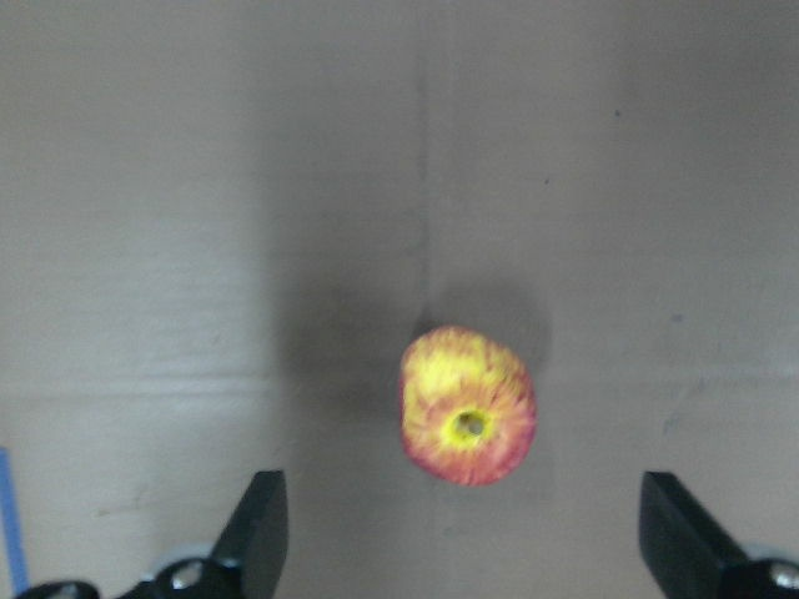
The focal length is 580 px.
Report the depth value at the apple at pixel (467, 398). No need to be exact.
Depth: 0.21 meters.
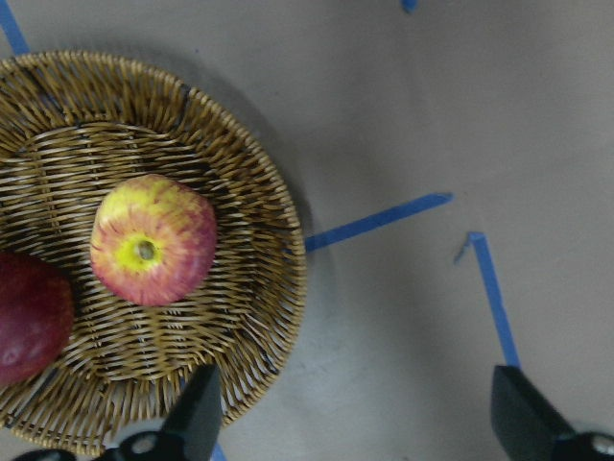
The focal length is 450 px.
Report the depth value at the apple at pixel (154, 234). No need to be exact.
Depth: 0.25 meters.
